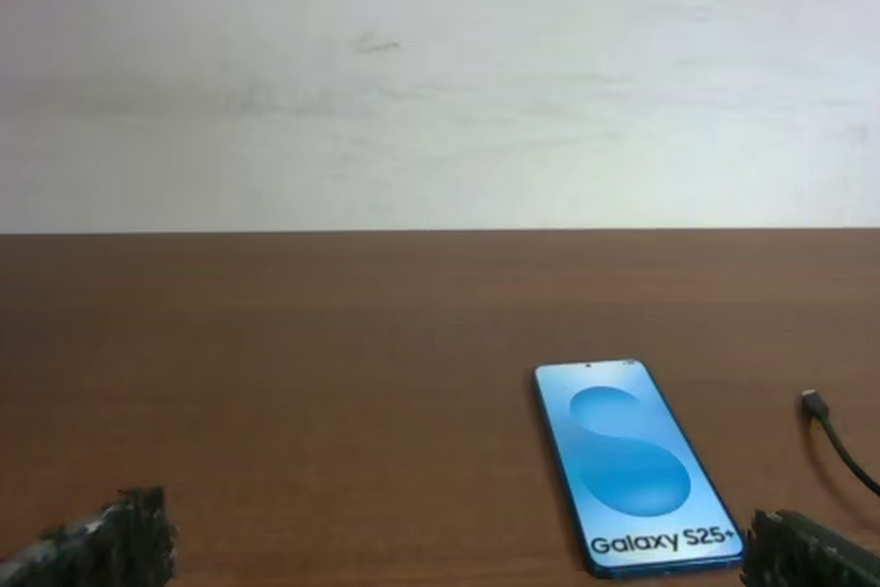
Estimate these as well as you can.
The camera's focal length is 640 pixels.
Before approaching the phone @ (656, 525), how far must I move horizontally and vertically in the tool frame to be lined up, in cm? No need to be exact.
You'd move 9 cm to the right and 15 cm down.
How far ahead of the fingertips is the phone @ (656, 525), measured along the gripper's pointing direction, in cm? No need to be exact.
The phone @ (656, 525): 16 cm.
